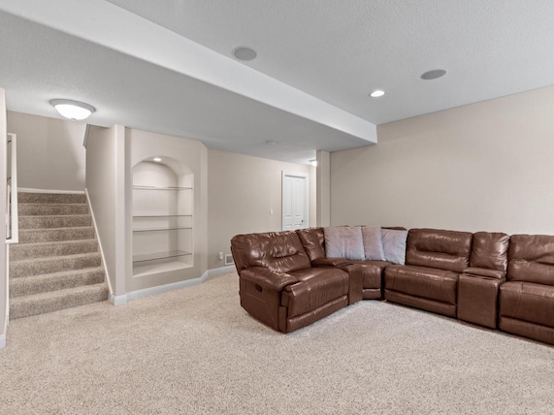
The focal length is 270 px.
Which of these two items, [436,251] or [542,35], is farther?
[436,251]

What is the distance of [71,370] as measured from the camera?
200 centimetres

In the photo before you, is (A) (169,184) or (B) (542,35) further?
(A) (169,184)

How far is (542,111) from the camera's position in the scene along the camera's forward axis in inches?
134

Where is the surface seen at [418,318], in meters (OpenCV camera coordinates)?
(1.61, 1.27, 3.13)

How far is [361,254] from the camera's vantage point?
409cm

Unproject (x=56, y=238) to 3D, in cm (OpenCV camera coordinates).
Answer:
(-344, 48, 399)

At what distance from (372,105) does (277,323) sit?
10.5 ft

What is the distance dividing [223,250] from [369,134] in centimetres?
349

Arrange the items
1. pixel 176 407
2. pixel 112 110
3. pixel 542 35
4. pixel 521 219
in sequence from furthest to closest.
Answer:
pixel 521 219 → pixel 112 110 → pixel 542 35 → pixel 176 407

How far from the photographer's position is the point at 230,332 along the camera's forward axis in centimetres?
270

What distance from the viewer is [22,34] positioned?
1.65 metres

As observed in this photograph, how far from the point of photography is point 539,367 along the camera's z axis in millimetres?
2196

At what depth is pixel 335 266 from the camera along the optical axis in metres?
3.52

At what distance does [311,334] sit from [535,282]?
8.19 feet

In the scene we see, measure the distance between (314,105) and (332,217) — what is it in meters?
2.53

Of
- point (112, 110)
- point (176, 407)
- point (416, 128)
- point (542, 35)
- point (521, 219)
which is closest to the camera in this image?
point (176, 407)

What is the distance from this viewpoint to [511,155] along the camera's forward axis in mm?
3607

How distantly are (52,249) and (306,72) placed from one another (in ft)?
14.0

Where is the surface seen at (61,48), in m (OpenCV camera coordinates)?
(-1.53, -1.13, 1.82)

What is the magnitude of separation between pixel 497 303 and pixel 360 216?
2.45 metres

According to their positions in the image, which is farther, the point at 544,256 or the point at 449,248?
the point at 449,248

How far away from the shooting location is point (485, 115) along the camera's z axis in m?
3.78
